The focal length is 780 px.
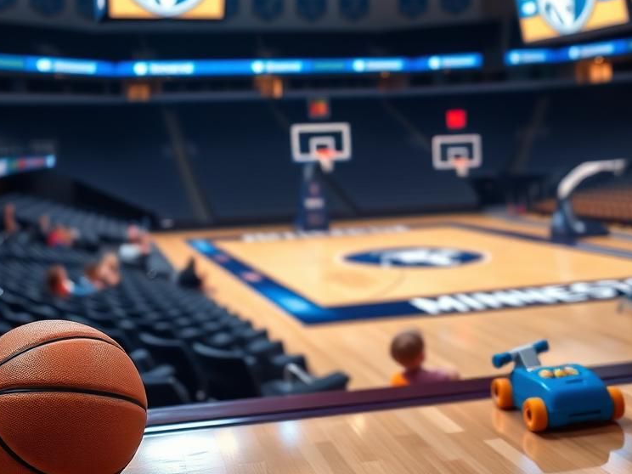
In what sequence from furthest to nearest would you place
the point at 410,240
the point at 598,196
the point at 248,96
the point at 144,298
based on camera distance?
the point at 248,96
the point at 598,196
the point at 410,240
the point at 144,298

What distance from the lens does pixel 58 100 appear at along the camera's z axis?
2404 cm

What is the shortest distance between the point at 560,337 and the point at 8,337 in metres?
6.89

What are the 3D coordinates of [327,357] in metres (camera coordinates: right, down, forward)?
(0.12, 1.27, 8.36)

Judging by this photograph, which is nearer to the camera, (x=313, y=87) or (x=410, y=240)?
(x=410, y=240)

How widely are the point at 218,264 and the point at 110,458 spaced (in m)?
13.0

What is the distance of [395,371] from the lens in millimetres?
7727

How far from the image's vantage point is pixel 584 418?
3485mm

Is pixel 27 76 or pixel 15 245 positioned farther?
pixel 27 76

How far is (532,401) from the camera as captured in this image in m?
3.44

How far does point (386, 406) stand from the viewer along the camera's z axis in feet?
12.7

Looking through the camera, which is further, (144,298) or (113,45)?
(113,45)

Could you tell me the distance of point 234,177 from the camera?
24892 millimetres

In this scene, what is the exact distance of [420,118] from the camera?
2798 cm

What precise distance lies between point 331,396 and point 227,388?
160cm

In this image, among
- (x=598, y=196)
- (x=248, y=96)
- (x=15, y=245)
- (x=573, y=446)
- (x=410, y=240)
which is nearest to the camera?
(x=573, y=446)

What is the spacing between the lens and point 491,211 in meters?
24.8

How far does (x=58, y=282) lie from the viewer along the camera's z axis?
7422 mm

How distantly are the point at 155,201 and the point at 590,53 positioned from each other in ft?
45.7

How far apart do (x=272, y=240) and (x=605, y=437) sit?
52.3 feet

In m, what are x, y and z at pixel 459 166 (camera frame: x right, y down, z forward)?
(4.34, -2.15, 23.74)

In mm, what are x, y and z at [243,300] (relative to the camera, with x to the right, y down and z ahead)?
(-1093, 951, 11834)

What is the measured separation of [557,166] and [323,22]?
353 inches
